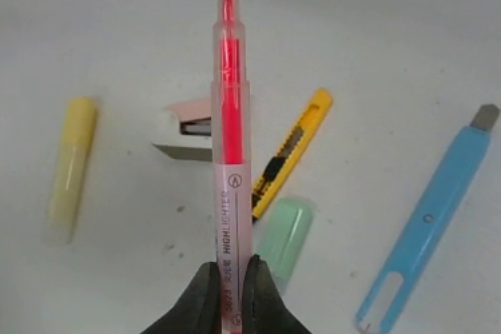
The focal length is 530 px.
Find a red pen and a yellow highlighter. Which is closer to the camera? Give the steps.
Red pen: at (231, 114), depth ~ 13.2 cm
Yellow highlighter: at (80, 122), depth ~ 40.8 cm
Compare the depths: 13.2 < 40.8
Answer: red pen
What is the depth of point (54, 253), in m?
0.398
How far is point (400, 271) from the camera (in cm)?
27.4
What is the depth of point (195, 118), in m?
0.350
